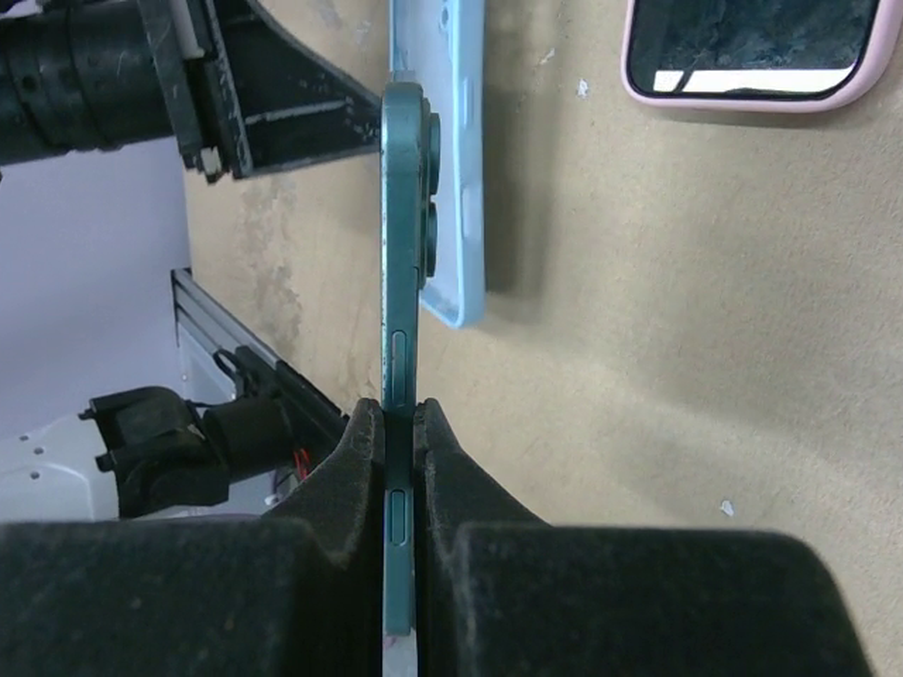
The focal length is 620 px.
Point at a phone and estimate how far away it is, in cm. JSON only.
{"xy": [718, 55], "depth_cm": 17.9}
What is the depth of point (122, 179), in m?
0.629
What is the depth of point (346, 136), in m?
0.278
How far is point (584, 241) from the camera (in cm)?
24.6
